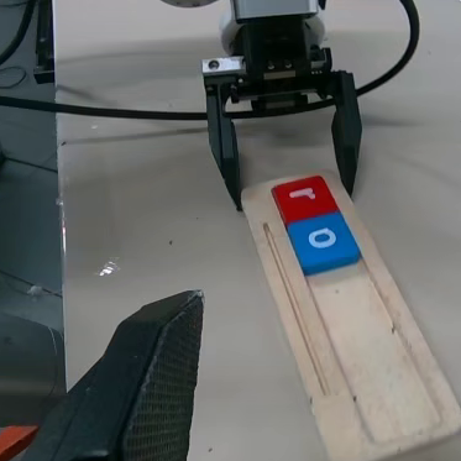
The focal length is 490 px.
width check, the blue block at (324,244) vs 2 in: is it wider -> no
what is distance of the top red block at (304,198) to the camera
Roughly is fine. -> 11 in
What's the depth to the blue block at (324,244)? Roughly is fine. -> 10 in
